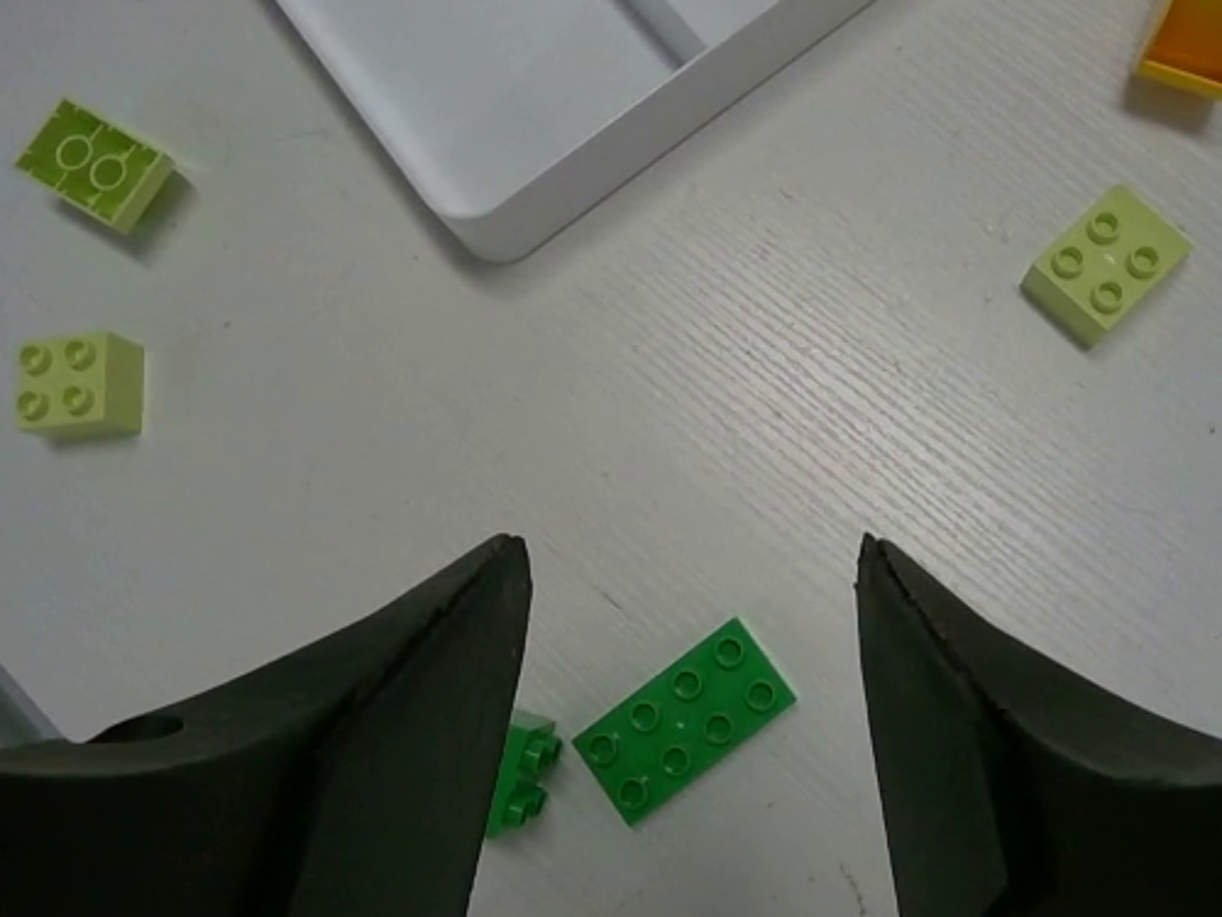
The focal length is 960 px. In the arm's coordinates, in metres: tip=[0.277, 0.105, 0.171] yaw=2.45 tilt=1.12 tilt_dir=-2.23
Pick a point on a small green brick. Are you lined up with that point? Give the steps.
Small green brick: at (1103, 267)
Spot straight below the gripper: (746, 622)
Gap right in the picture ≈ 0.112 m
Gap up in the picture ≈ 0.108 m
Picture right, in the arm's axes = (cos(yaw), sin(yaw)) = (cos(2.45), sin(2.45)) = (-0.770, 0.638)
Picture up, in the arm's axes = (-sin(yaw), cos(yaw)) = (-0.638, -0.770)
Move = gap right × picture right + gap up × picture up = 0.112 × (-0.770, 0.638) + 0.108 × (-0.638, -0.770) = (-0.155, -0.012) m
Goal = tip + move = (0.277, 0.105) + (-0.155, -0.012) = (0.122, 0.093) m
Distance to move = √((-0.155)² + (-0.012)²) = 0.155 m
Lined up (within 0.02 m)? 0.155 ≥ 0.02, so no
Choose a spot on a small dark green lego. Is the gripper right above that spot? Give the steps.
Small dark green lego: at (531, 744)
Spot straight below the gripper: (746, 622)
Gap right in the picture ≈ -0.061 m
Gap up in the picture ≈ -0.036 m
Picture right, in the arm's axes = (cos(yaw), sin(yaw)) = (cos(2.45), sin(2.45)) = (-0.770, 0.638)
Picture up, in the arm's axes = (-sin(yaw), cos(yaw)) = (-0.638, -0.770)
Move = gap right × picture right + gap up × picture up = -0.061 × (-0.770, 0.638) + (-0.036) × (-0.638, -0.770) = (0.070, -0.011) m
Goal = tip + move = (0.277, 0.105) + (0.070, -0.011) = (0.347, 0.094) m
Distance to move = √(0.070² + (-0.011)²) = 0.071 m
Lined up (within 0.02 m)? 0.071 ≥ 0.02, so no
